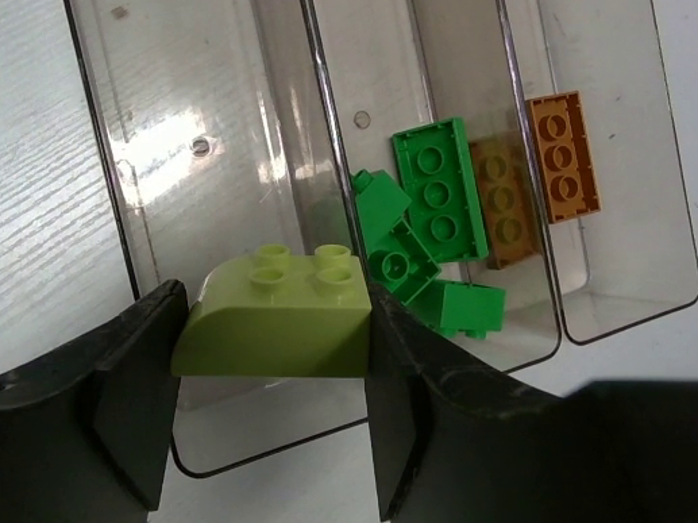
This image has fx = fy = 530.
Using a depth slice that isolates whichever of the dark green legos and the yellow-green studded plastic brick at (276, 311) is nearer, would the slice exclude the yellow-green studded plastic brick at (276, 311)?
no

If you listed the objects in the order a Hebrew reader scans a line, which comes last, the dark green legos or the yellow-green studded plastic brick at (276, 311)?
the yellow-green studded plastic brick

Turn the image a quarter turn counterclockwise. Which of the dark green legos or the yellow-green studded plastic brick at (276, 311) would then be further left?
the dark green legos

Which way could the yellow-green studded plastic brick at (276, 311) slide in the image and risk hitting the dark green legos, right or left?
right

If a cord tied at the lens exactly reached the dark green legos, would it be too short for the yellow-green studded plastic brick at (276, 311)?
no

